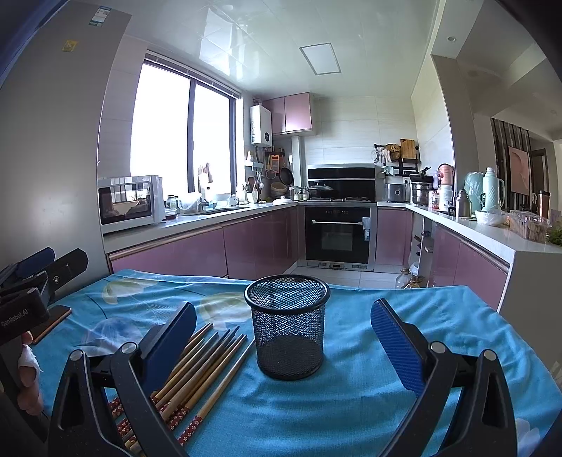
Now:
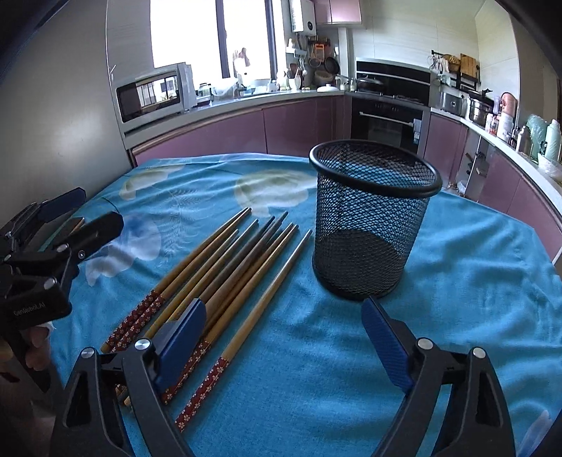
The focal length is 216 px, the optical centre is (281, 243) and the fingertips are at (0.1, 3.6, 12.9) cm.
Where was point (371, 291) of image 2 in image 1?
[297, 373]
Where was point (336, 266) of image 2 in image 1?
[268, 359]
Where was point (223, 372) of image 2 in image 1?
[199, 425]
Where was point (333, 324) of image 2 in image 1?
[271, 395]
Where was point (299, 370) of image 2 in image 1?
[249, 422]
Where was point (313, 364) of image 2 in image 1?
[259, 418]
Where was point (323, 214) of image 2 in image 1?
[258, 330]
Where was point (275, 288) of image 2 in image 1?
[230, 376]
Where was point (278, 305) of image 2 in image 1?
[233, 387]
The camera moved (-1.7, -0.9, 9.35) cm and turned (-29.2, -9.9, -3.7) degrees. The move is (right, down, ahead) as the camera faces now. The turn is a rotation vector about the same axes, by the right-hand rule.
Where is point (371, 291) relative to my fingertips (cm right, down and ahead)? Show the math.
Match in image 1: (297, 373)
Lens distortion: too large to triangulate
Estimated depth ≈ 15.1 cm
Right of the camera ≈ 6.8 cm
Down from the camera ≈ 3.7 cm
Offset = (right, down, depth) - fingertips = (6.8, 3.7, 15.1) - (0.1, 3.6, 12.9) = (6.7, 0.1, 2.2) cm
Would the fingertips close on that exact spot? no
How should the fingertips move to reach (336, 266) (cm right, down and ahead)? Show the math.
Match in image 1: (268, 359)
Lens distortion: too large to triangulate
Estimated depth ≈ 15.0 cm
Right of the camera = (x - centre x) * depth / focal length = (336 - 281) * 15.0 / 216 = 3.8 cm
Down from the camera = (y - centre y) * depth / focal length = (266 - 243) * 15.0 / 216 = 1.6 cm
Offset = (right, down, depth) - fingertips = (3.8, 1.6, 15.0) - (0.1, 3.6, 12.9) = (3.7, -2.0, 2.1) cm
Would the fingertips close on that exact spot? no
